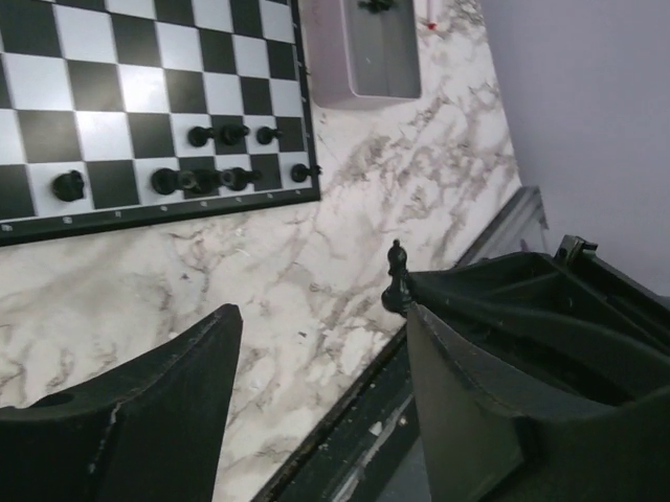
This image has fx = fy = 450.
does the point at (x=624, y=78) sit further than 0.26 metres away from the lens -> yes
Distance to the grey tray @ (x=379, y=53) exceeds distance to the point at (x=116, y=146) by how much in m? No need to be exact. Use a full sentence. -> The distance from the camera to the grey tray @ (x=379, y=53) minus the distance to the point at (x=116, y=146) comes out to 0.20 metres.
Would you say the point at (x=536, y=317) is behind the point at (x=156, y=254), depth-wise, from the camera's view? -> no
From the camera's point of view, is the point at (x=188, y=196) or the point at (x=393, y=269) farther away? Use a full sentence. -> From the camera's viewpoint, the farther of the point at (x=393, y=269) and the point at (x=188, y=196) is the point at (x=188, y=196).
